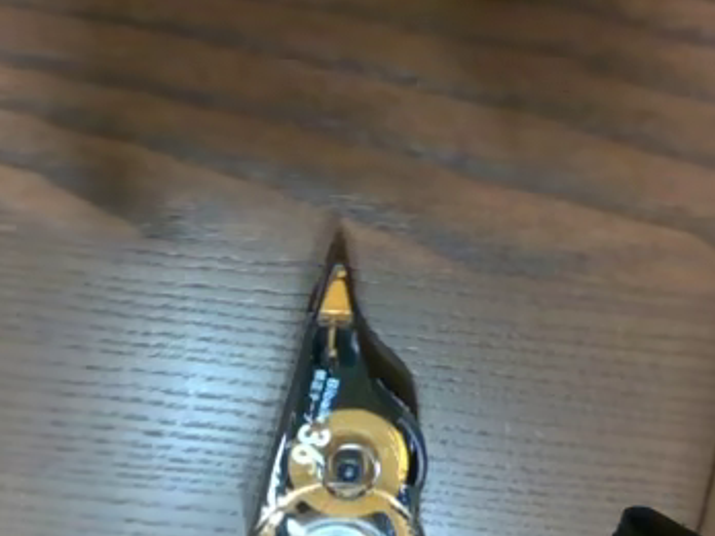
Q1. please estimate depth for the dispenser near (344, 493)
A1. roughly 15.7 cm

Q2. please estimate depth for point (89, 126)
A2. roughly 14.3 cm

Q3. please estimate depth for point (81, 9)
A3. roughly 13.7 cm

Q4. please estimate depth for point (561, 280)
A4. roughly 16.2 cm

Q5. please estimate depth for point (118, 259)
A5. roughly 15.1 cm

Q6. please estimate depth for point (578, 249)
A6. roughly 16.0 cm

